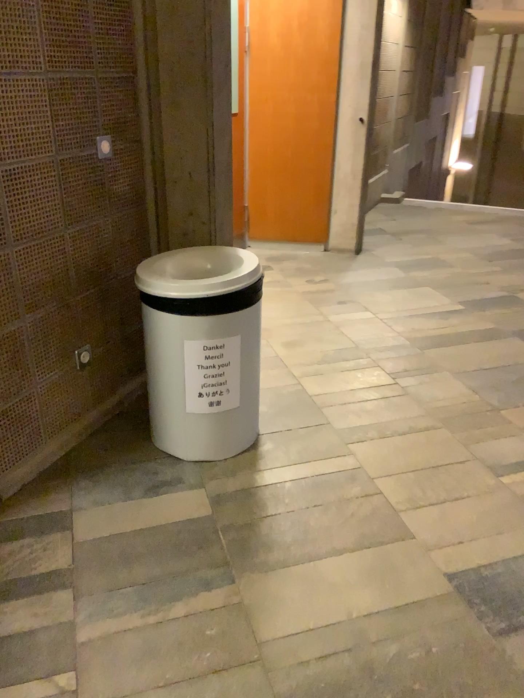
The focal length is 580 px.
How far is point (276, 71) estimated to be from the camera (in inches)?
170

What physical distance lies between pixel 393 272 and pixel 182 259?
2439mm

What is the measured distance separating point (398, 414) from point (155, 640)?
1419mm

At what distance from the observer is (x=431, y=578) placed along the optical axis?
5.65 ft

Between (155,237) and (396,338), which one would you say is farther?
(396,338)

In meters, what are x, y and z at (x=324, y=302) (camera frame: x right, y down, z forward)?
(0.41, -0.25, 3.74)

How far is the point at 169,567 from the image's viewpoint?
1.74 m

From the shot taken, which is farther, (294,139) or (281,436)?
(294,139)

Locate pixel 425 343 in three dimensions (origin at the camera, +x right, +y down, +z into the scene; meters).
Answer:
(0.90, 0.01, 3.18)

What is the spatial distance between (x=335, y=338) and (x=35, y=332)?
5.67 ft

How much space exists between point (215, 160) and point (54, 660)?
1.80m

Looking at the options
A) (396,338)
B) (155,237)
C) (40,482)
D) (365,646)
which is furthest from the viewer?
(396,338)

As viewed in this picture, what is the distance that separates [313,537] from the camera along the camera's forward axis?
6.11 feet

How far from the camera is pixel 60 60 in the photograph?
189cm

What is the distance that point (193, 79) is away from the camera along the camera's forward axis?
2.16 metres

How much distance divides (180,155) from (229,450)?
116cm

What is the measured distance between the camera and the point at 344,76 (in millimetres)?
4215

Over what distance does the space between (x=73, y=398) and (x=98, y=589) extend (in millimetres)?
821

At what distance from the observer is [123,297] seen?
245cm

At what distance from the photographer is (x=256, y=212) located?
477 centimetres

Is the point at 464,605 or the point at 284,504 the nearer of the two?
the point at 464,605

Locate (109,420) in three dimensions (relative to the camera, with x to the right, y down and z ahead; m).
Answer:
(-0.64, 0.33, 2.45)

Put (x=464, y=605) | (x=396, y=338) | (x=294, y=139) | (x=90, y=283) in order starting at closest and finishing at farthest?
(x=464, y=605) < (x=90, y=283) < (x=396, y=338) < (x=294, y=139)
